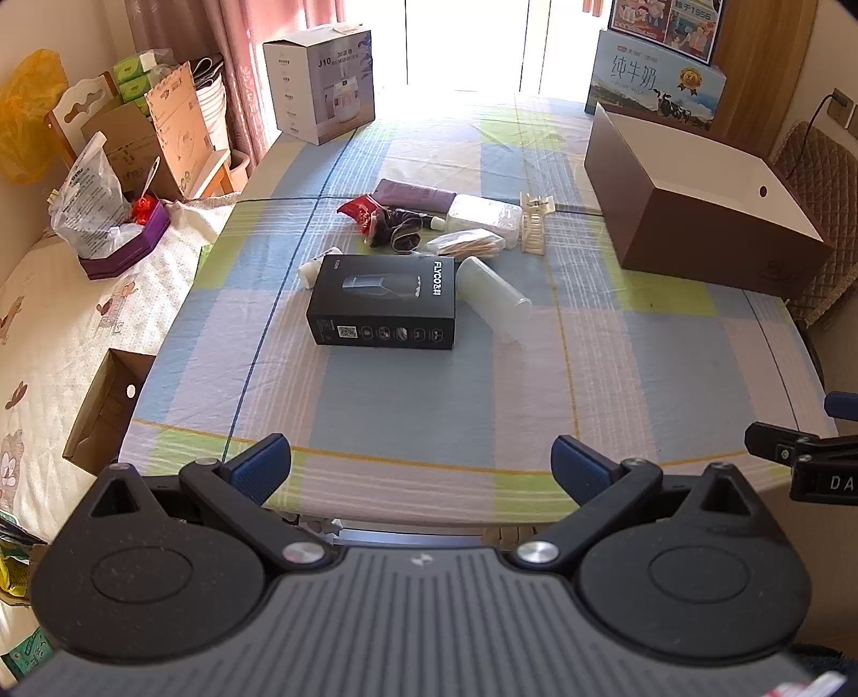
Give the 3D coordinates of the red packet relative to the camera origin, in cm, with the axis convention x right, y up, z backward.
(-7.1, 15.5, -45.2)
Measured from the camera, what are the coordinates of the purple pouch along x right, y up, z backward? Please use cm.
(-1.2, 18.7, -48.7)
